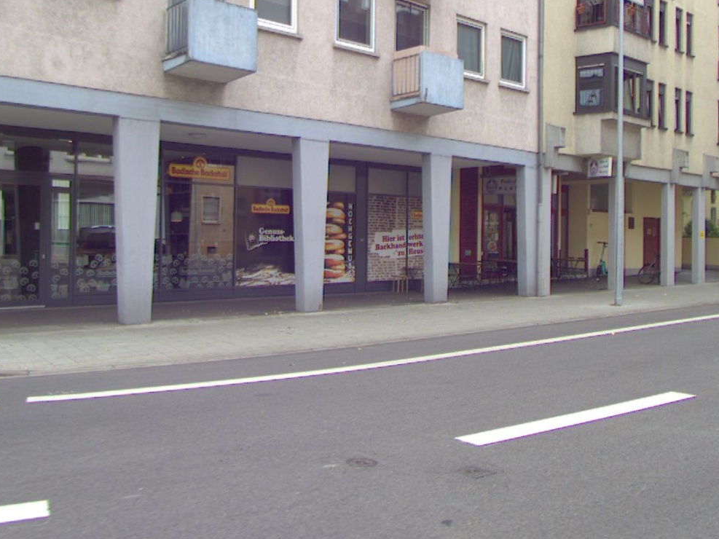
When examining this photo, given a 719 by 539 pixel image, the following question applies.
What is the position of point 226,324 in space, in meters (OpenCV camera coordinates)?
(-2.24, 0.88, 11.96)

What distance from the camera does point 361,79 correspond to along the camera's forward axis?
49.8 ft

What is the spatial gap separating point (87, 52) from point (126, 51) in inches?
26.8

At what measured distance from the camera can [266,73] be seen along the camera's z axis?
13538 mm

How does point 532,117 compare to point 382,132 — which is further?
point 532,117

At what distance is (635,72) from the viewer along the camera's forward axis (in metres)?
21.2

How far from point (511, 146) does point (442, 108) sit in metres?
2.84

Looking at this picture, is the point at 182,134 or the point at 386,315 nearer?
the point at 386,315

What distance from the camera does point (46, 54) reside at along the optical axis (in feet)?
35.3

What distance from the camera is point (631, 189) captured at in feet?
92.5

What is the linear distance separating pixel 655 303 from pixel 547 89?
6211 mm

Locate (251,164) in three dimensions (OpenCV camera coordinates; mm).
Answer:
(-2587, -2415, 16916)

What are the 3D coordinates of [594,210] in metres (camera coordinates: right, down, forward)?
(8.77, -2.13, 27.49)

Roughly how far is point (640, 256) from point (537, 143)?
12.1 m

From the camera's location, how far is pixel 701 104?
85.9 feet

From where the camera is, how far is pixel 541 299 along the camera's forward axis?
56.7 ft

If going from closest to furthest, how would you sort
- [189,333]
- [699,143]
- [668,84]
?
[189,333], [668,84], [699,143]

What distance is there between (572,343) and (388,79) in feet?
24.6

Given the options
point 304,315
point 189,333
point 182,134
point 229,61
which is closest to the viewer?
point 189,333

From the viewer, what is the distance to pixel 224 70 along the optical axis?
12319 millimetres

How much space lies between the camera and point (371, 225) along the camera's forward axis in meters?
19.8

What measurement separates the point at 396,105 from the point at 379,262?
521 centimetres

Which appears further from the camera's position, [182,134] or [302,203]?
[182,134]
